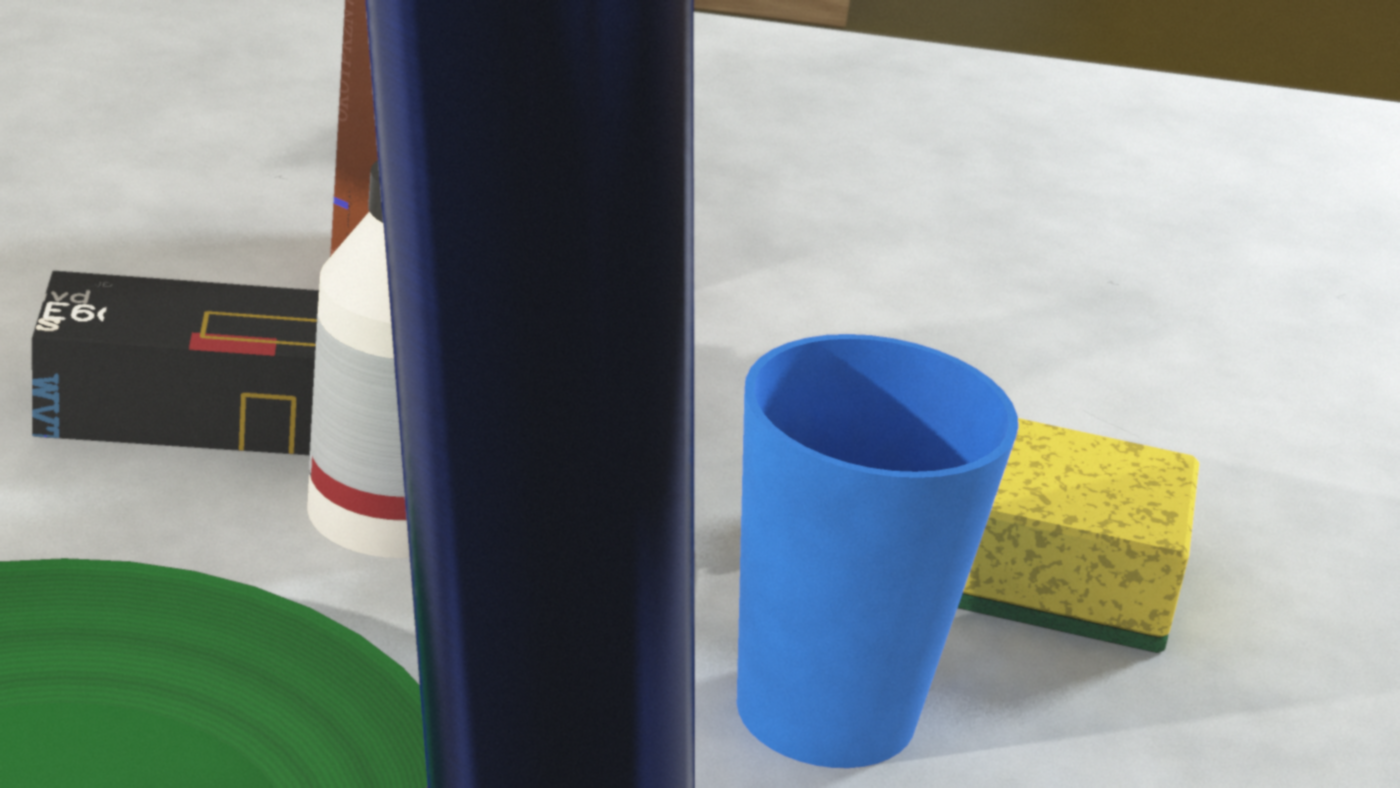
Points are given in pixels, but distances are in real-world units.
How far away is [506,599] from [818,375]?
0.39 m

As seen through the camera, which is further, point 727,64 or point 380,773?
point 727,64

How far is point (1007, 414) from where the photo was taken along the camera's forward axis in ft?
2.60

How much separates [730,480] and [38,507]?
0.791 feet

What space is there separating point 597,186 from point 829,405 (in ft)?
1.42

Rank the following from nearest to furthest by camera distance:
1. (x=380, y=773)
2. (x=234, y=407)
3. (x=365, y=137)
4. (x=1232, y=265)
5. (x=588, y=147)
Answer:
(x=588, y=147)
(x=380, y=773)
(x=234, y=407)
(x=365, y=137)
(x=1232, y=265)

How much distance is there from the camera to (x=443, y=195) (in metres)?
0.40

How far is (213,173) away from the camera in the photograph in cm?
111.9

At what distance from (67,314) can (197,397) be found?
0.05 m

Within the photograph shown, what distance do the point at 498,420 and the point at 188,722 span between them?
40.4cm

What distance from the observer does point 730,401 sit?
1008mm

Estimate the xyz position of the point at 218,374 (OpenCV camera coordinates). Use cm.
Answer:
(-16.6, -0.7, 92.0)

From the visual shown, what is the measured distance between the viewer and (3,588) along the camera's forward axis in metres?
0.82

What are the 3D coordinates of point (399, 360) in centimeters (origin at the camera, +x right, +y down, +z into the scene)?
(-4.9, -0.5, 43.7)

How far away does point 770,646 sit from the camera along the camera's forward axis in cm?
80.7

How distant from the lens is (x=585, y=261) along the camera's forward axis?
16.06 inches

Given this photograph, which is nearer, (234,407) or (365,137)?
(234,407)

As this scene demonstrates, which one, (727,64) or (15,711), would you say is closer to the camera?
(15,711)

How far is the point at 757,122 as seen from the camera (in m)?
1.23

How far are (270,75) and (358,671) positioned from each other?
474mm

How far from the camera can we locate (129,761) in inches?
30.69

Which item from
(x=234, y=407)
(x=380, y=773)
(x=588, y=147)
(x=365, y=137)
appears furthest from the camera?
(x=365, y=137)

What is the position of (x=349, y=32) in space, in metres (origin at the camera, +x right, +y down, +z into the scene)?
(-0.128, -0.132, 0.975)
